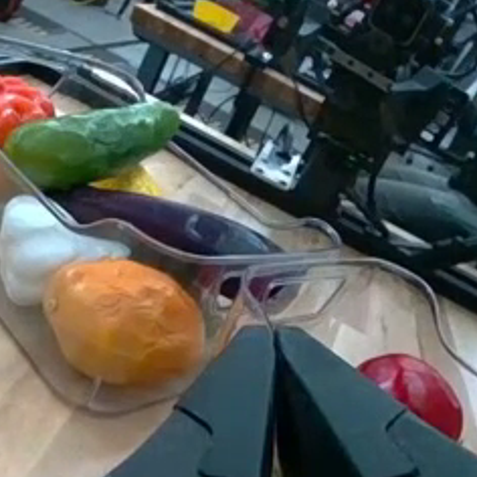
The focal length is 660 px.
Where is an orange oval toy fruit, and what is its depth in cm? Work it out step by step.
Location: (122, 312)
Edges: (49, 321), (201, 321)
Apparent size = 201 − 49 = 152 px
Real size ≈ 7.9 cm
Depth = focal length × real size / apparent size = 660 × 7.9 / 152 = 34.3 cm
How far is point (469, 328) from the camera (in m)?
0.695
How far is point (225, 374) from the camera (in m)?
0.085
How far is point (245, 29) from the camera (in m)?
2.083
